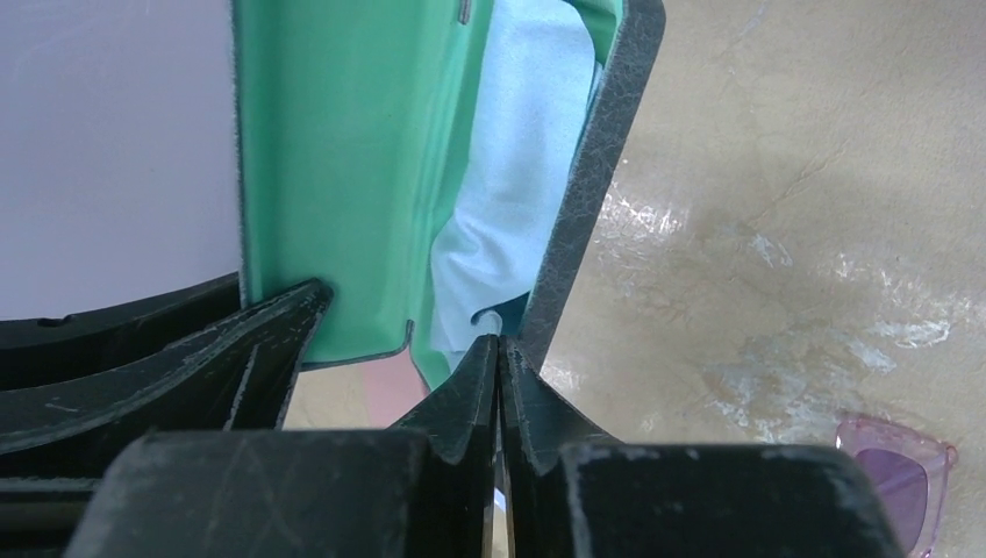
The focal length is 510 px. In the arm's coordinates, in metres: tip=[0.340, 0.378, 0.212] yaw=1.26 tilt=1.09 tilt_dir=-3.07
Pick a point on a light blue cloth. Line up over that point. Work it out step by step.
Light blue cloth: pixel (538, 72)
Spot straight below the gripper: (681, 369)
Gap right in the image: about 0.024 m (as if seen from straight overhead; perspective puts the point's pixel left of the landing spot)
Gap up in the image: about 0.080 m
Image right, in the arm's axes = (cos(yaw), sin(yaw)) = (cos(1.26), sin(1.26)) = (0.306, 0.952)
Image up, in the arm's axes = (-sin(yaw), cos(yaw)) = (-0.952, 0.306)
Move = gap right * image right + gap up * image up = 0.024 * (0.306, 0.952) + 0.080 * (-0.952, 0.306) = (-0.069, 0.047) m
Target = tip + move = (0.340, 0.378) + (-0.069, 0.047) = (0.271, 0.425) m
Length of the move = sqrt((-0.069)^2 + 0.047^2) = 0.083 m
Lined up before the move (within 0.02 m)? 0.083 >= 0.02, so no
